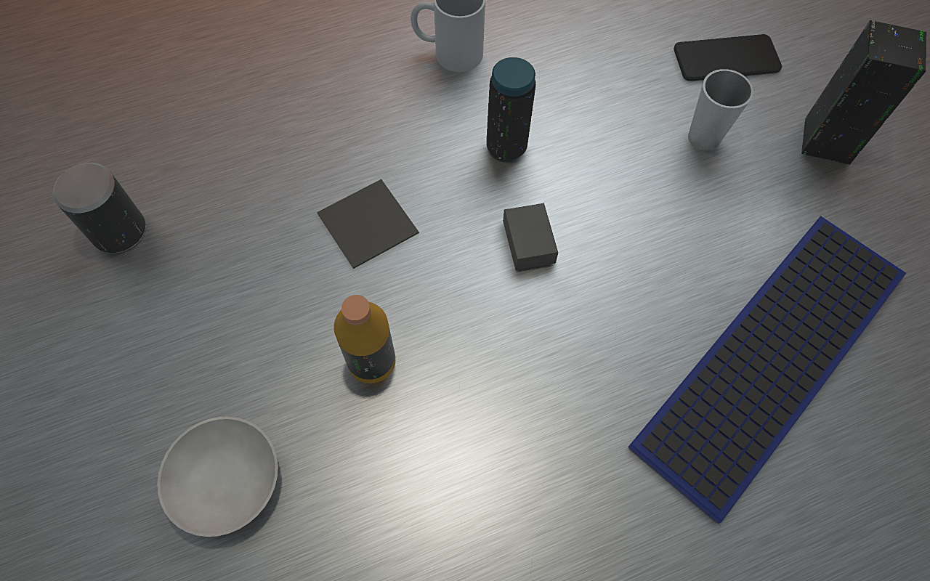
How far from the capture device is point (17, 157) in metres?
1.052

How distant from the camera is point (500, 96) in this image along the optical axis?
93.9cm

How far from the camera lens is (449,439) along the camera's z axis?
87.9 cm

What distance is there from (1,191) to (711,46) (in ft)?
3.511

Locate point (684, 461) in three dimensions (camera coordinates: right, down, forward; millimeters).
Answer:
(256, 200, 856)

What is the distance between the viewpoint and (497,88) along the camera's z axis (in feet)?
3.064

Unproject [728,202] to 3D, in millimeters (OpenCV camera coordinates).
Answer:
(370, -123, 1029)

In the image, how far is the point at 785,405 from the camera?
884 mm

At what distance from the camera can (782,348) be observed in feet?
3.005

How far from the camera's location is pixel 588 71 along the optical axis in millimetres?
1132

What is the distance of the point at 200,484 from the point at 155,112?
566 mm

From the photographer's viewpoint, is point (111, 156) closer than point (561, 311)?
No

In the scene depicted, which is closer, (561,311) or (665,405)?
(665,405)

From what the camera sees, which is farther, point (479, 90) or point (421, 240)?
point (479, 90)

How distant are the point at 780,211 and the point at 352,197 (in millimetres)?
599

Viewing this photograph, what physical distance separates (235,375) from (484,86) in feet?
1.846

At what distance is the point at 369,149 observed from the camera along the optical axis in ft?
3.489
